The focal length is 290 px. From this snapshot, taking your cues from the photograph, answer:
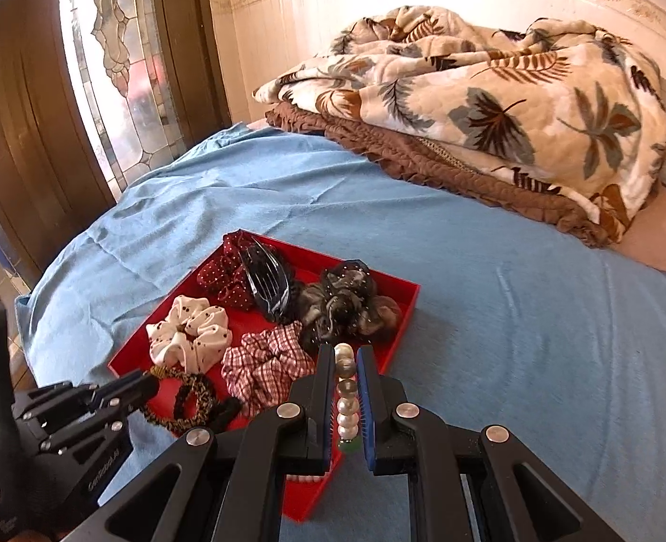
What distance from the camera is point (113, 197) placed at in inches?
31.32

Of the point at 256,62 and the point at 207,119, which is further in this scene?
the point at 207,119

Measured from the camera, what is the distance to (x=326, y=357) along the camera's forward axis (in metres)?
0.108

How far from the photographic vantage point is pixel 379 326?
242 millimetres

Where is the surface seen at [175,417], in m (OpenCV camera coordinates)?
(-0.144, 0.132, 0.213)

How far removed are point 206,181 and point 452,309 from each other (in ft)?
1.692

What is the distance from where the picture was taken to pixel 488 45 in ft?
1.300

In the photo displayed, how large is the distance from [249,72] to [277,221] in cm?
98.1

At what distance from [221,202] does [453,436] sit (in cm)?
48.8

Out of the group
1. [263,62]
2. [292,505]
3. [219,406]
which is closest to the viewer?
[292,505]

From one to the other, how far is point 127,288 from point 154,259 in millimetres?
63

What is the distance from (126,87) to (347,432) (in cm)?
114.8

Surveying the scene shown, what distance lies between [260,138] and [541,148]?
55.0 centimetres

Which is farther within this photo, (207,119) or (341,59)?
(207,119)

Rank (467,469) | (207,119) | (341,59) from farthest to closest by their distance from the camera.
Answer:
(207,119), (341,59), (467,469)

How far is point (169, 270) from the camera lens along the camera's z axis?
366 millimetres

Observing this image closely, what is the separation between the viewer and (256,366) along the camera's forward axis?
0.229m

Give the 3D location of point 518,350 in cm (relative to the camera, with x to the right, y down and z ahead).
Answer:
(19.0, 8.1, 24.7)

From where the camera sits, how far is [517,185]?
38.8 cm

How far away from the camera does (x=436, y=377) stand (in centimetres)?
24.2

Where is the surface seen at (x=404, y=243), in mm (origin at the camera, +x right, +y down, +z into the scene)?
(94, -36, 375)

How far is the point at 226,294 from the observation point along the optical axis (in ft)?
0.959

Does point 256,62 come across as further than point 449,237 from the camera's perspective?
Yes
